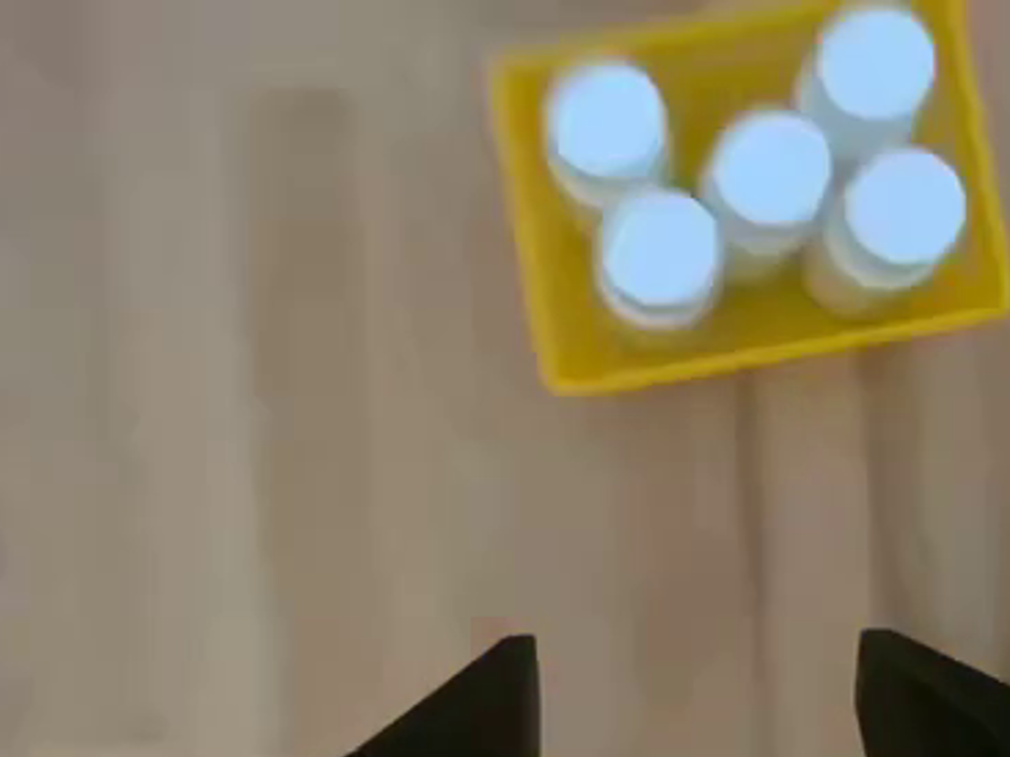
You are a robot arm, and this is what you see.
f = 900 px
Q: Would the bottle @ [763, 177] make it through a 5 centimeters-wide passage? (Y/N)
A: Y.
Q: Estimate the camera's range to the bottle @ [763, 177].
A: About 25.2 centimeters.
